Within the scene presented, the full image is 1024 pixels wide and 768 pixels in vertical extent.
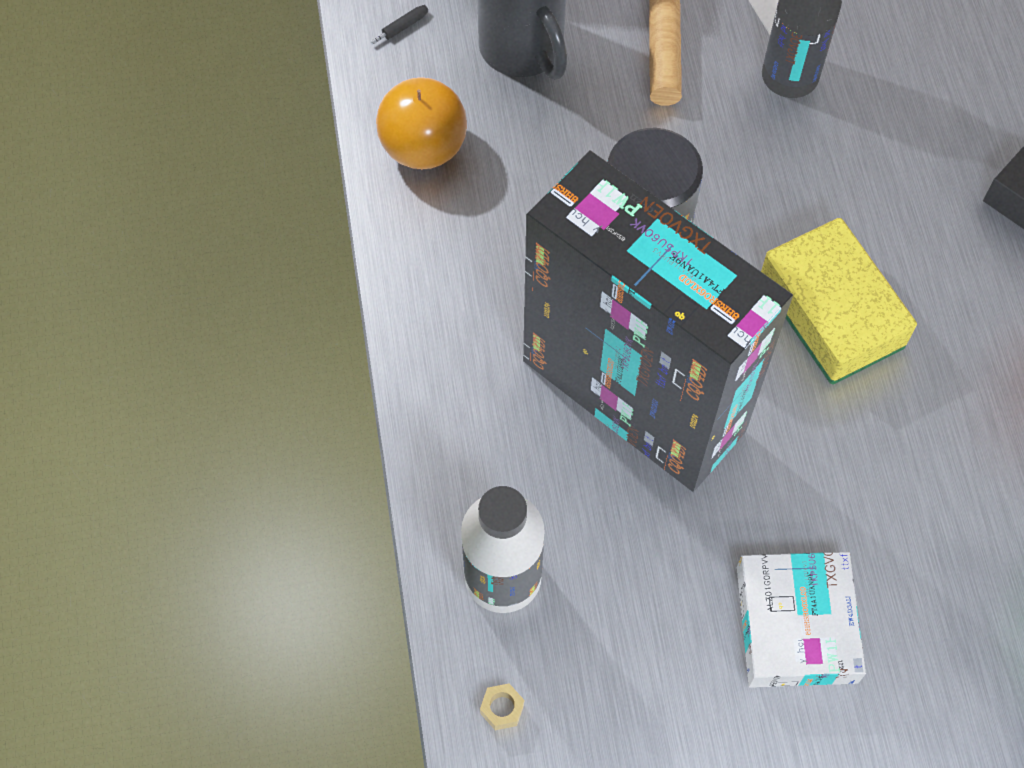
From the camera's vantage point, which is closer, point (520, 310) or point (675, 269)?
point (675, 269)

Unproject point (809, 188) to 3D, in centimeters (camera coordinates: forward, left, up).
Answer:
(122.4, -22.9, 15.1)

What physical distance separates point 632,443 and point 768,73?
33.3 centimetres

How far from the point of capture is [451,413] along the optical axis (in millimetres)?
1143

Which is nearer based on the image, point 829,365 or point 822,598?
point 822,598

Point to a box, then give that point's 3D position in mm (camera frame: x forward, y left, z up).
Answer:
[800, 619], at (1051, -191, -156)

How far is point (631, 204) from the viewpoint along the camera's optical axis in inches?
38.37

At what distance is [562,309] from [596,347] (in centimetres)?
3.4

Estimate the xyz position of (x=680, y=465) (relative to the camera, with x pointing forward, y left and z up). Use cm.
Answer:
(109.6, -11.6, -5.6)

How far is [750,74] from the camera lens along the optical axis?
4.163ft

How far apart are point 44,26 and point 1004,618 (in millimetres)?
1844

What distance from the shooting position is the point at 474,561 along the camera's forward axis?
1.003 metres

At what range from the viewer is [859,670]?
103.6cm

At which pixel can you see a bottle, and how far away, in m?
[502, 550], 0.987 m

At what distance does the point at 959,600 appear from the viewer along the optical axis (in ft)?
3.559

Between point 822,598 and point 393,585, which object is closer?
point 822,598

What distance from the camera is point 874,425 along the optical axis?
3.739ft

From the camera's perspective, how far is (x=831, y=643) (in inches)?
41.10

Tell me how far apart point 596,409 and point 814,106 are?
32.4cm
